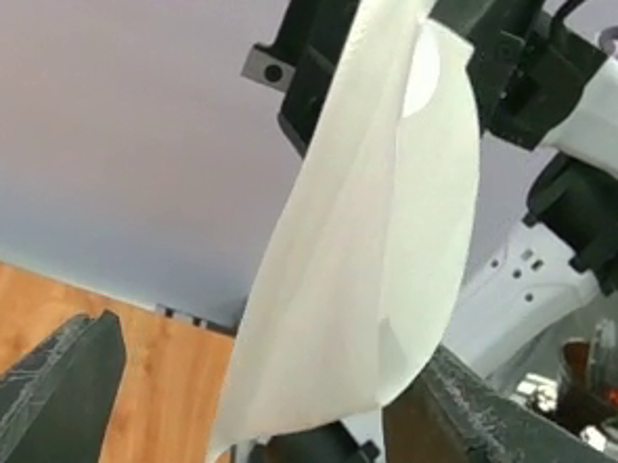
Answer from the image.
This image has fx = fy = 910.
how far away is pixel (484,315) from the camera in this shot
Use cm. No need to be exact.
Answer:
roughly 62 cm
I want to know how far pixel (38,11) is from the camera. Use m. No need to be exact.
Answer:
roughly 0.79 m
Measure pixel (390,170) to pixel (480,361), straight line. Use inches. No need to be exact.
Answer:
roughly 20 in
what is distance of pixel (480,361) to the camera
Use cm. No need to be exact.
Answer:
roughly 63 cm
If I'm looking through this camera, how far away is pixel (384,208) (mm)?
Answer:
roughly 137 mm
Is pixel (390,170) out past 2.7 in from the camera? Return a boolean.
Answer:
true
